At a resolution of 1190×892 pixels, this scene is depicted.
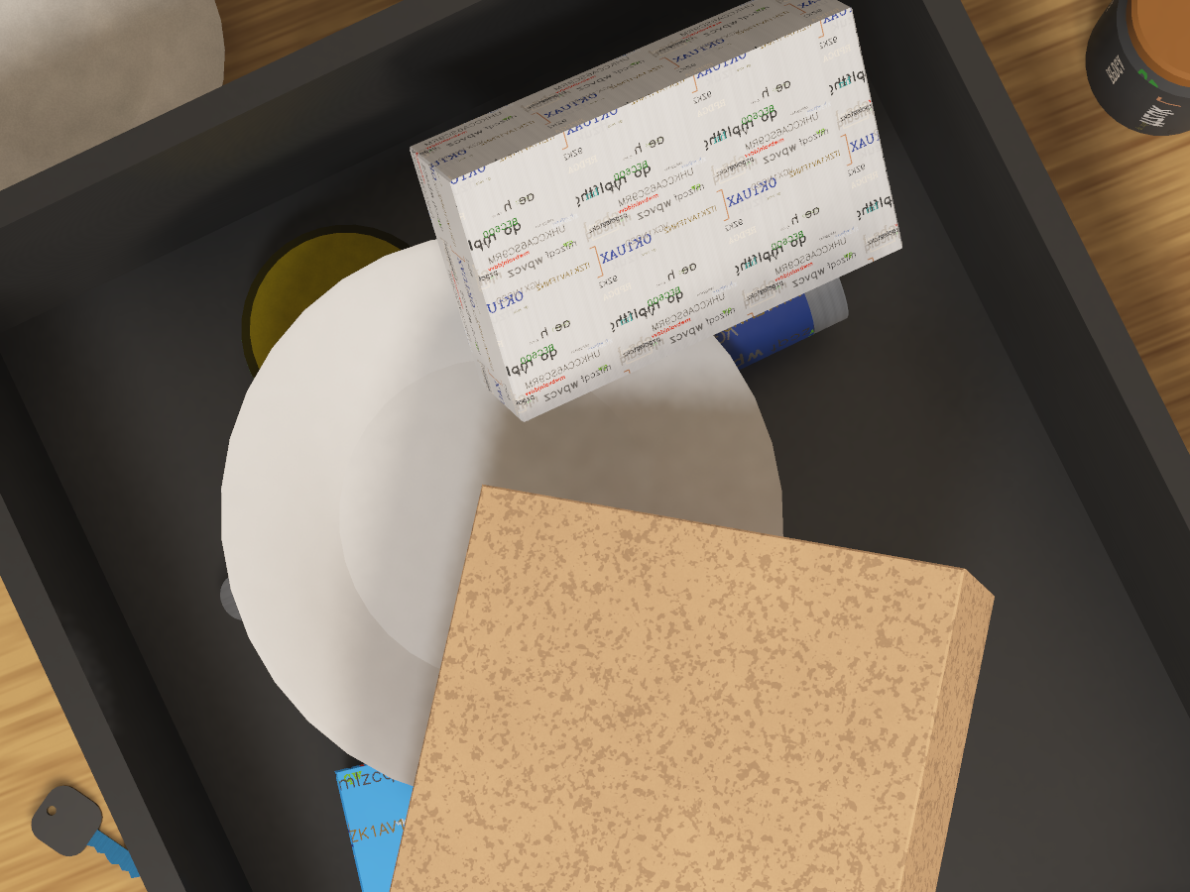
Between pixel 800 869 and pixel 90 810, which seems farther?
pixel 90 810

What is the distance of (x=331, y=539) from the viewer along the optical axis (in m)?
1.116

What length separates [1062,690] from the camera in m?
1.219

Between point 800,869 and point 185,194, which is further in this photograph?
point 185,194

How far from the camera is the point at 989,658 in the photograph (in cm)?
122.0

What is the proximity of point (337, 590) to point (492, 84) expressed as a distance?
0.765ft

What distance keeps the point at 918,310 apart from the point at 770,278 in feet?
0.463

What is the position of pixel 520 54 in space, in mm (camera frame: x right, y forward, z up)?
(-30, 1186, 156)

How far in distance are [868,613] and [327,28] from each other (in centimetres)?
38.9

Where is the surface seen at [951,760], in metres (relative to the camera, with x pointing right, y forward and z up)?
(0.124, 1.036, -0.110)

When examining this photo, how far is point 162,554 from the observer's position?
1224mm

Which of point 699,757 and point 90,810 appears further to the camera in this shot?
point 90,810

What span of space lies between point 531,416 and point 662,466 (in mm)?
80

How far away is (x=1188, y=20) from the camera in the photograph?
1146 mm

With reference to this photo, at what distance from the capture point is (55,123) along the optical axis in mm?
1240

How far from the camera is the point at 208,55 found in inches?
48.47

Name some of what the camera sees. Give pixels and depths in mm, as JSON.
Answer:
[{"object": "box", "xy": [659, 198], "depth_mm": 1077}]

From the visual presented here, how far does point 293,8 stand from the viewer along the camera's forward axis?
1.249 m
